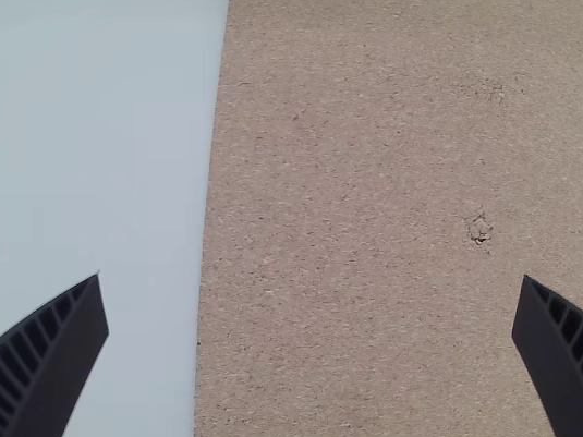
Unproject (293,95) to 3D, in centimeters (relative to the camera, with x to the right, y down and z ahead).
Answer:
(0.1, -5.6, 26.9)

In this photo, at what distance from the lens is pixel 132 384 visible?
24.1 cm

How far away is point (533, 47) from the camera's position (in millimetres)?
280

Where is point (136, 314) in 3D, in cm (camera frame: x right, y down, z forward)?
(-6.7, 4.1, 24.8)

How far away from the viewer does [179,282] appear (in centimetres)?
25.1

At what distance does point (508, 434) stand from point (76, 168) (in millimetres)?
231

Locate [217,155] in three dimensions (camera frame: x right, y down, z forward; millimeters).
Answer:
(-33, -28, 262)

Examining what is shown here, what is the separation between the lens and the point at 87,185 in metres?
0.260

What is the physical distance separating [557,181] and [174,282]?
183 millimetres

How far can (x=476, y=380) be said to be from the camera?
9.60 inches

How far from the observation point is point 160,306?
24.9 centimetres

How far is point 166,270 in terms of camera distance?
0.252 m

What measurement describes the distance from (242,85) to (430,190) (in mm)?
97

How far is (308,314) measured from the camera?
0.814ft

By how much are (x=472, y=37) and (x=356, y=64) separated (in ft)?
0.208

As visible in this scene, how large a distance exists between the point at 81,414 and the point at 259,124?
153 mm

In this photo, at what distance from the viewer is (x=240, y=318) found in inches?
9.71

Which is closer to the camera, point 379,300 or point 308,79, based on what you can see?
point 379,300

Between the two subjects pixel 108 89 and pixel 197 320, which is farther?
pixel 108 89

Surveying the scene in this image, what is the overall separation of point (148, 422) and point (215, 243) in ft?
0.273
